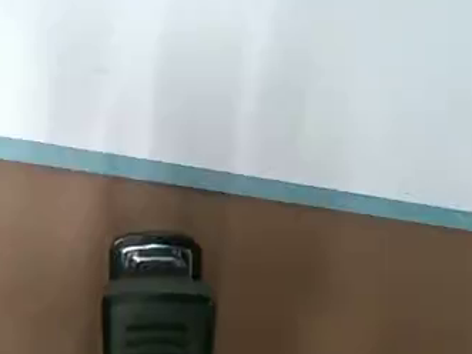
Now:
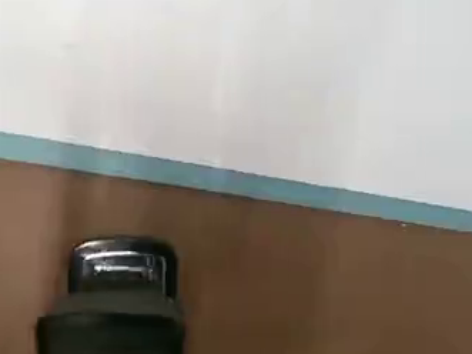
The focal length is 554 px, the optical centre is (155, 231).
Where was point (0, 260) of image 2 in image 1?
[50, 252]
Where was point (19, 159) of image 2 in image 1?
[66, 166]
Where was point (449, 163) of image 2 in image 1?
[441, 168]
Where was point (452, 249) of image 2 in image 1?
[445, 244]
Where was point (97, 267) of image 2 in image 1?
[134, 258]
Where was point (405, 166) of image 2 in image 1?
[401, 171]
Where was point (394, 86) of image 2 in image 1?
[390, 101]
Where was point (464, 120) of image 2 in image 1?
[454, 130]
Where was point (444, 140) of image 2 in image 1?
[436, 148]
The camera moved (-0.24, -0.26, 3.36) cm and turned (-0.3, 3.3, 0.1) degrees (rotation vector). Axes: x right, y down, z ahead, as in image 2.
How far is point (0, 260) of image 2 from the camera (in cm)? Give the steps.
In image 1: (50, 252)
Lens distortion: small
With the camera's turn undone = (50, 252) rotated by (0.3, -3.3, -0.1) degrees = (17, 250)
Parallax in x = 17 - 0 = 17 px
Pixels from centre = 17 - 155 = -138 px
Depth = (focal length × move right - pixels from centre × move ahead) / parallax = (554 × (-0.24) - (-138) × 3.36) / 17 = (-132.96 - (-463.68)) / 17 = 330.72 / 17 = 19.5 cm
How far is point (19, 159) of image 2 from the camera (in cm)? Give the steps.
In image 1: (66, 166)
Lens distortion: small
With the camera's turn undone = (66, 166) rotated by (0.3, -3.3, -0.1) degrees = (33, 163)
Parallax in x = 33 - 19 = 14 px
Pixels from centre = 33 - 155 = -122 px
Depth = (focal length × move right - pixels from centre × move ahead) / parallax = (554 × (-0.24) - (-122) × 3.36) / 14 = (-132.96 - (-409.92)) / 14 = 276.96 / 14 = 19.8 cm
